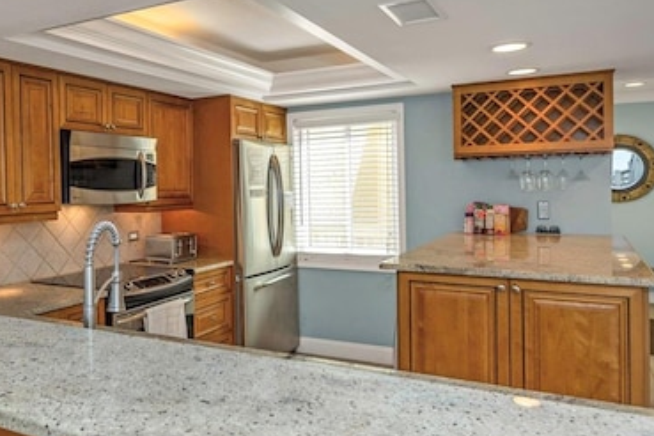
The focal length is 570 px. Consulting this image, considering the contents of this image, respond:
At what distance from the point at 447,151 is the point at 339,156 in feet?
2.85

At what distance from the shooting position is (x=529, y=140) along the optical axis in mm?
4109

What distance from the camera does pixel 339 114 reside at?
4.80 meters

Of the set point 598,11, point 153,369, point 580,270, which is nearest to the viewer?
point 153,369

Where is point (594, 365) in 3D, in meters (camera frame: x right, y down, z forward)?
(1.20, 0.67, 2.91)

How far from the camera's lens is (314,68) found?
4.25 metres

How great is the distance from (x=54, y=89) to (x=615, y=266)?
3.03m

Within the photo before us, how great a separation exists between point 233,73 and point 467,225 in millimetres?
2027

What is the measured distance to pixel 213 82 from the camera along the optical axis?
373 cm

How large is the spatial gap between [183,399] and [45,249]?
8.83 ft

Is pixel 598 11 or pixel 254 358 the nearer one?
pixel 254 358

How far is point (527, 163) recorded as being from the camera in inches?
173

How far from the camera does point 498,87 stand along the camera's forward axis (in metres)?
4.13

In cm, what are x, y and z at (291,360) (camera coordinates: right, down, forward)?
(-9, 32, 132)

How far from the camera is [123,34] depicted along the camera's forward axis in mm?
2801

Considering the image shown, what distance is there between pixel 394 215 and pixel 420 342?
172 cm

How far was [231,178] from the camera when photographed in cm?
411

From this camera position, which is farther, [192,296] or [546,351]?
[192,296]

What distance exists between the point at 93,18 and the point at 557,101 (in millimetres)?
3063

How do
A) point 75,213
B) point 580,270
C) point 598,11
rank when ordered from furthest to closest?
point 75,213 → point 580,270 → point 598,11

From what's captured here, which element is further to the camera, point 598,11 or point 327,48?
point 327,48

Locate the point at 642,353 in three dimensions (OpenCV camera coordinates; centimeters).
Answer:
(137, 59, 284)

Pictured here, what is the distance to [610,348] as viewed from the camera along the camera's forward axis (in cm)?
287
